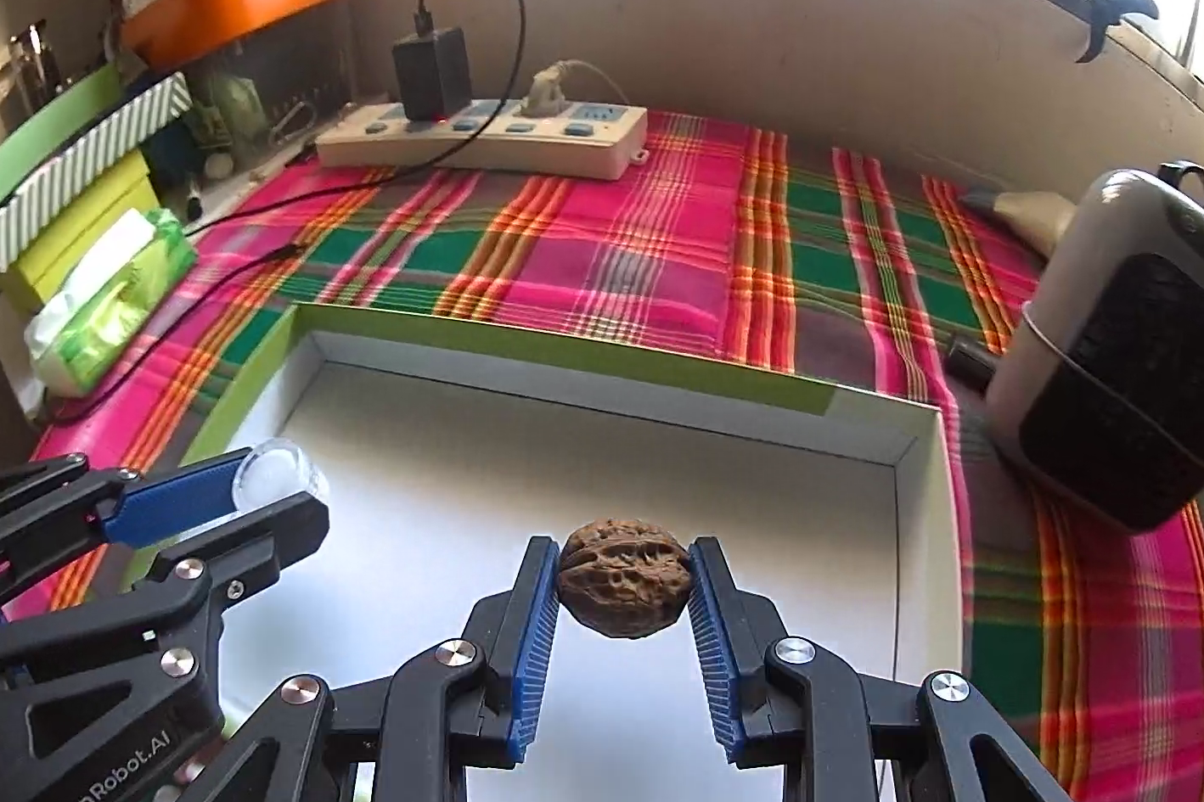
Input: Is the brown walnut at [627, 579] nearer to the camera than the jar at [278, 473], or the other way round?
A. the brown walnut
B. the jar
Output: A
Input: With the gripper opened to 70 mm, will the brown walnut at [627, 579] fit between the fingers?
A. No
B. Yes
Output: B
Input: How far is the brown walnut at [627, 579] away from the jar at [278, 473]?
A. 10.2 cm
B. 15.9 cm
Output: A
